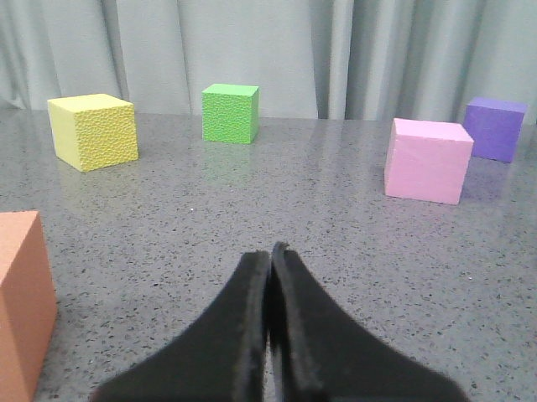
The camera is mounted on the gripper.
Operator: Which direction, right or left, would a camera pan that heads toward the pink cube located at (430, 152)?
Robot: right
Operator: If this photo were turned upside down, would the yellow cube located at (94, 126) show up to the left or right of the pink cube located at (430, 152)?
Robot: right
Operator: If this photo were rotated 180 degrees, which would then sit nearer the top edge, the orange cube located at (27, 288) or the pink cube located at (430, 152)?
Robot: the orange cube
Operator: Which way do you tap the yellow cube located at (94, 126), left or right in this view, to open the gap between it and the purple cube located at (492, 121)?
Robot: left
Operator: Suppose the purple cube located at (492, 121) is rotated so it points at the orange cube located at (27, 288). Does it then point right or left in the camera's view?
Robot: left
